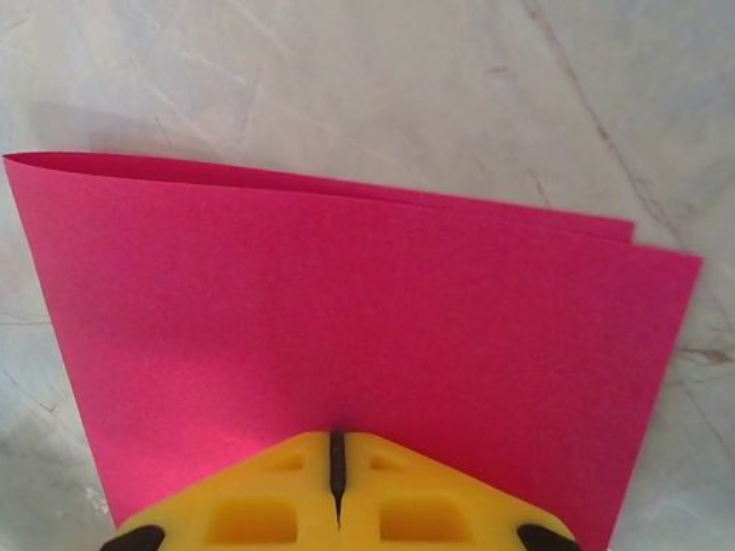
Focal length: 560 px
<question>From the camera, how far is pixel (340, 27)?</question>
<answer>2.6 inches</answer>
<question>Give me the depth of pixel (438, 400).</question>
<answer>3.2 inches</answer>
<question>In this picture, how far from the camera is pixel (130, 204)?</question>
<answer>3.3 inches</answer>
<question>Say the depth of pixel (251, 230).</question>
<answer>3.1 inches</answer>
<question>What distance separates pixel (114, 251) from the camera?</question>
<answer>3.5 inches</answer>
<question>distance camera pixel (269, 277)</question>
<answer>3.2 inches</answer>
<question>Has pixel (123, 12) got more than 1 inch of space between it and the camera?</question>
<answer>yes</answer>
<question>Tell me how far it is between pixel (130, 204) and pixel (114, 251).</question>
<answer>0.4 inches</answer>
